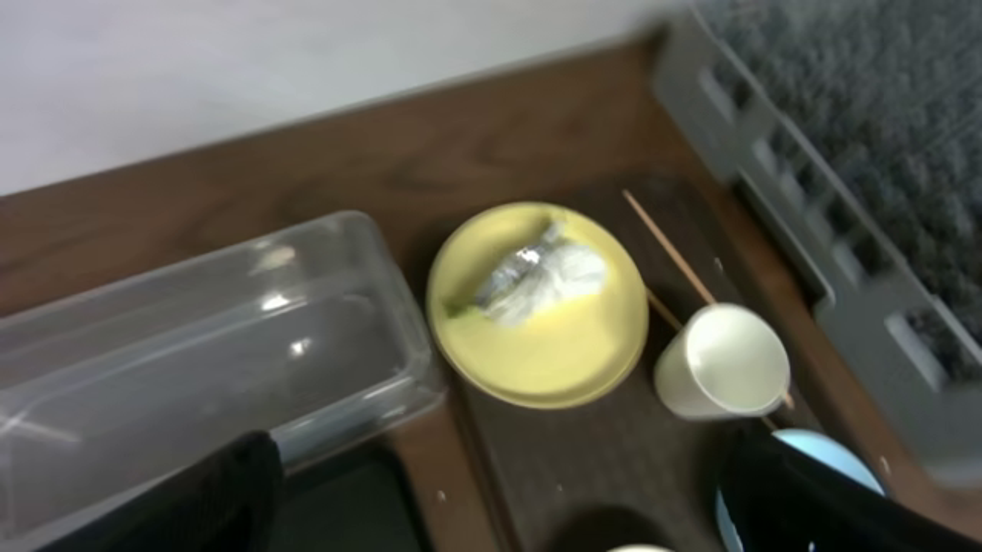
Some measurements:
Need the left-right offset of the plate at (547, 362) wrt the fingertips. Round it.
0.04 m to the right.
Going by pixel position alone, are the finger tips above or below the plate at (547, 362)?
Below.
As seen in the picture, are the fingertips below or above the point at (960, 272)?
Below.
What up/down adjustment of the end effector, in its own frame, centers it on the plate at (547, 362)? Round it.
0.18 m down.
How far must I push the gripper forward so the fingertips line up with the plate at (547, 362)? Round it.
0.27 m.
